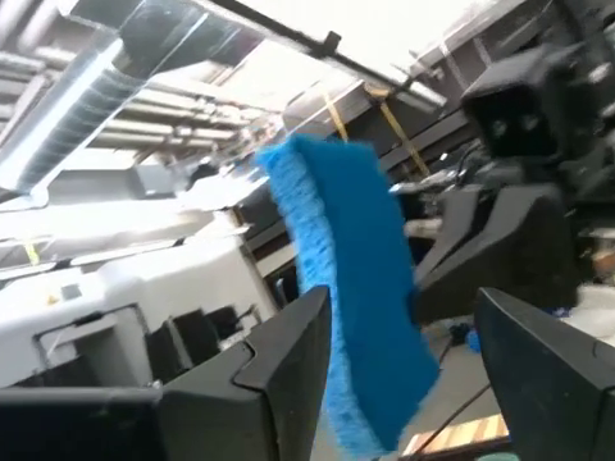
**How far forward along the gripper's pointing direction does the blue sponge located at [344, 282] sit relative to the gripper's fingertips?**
2.5 centimetres

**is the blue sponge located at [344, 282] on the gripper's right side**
No

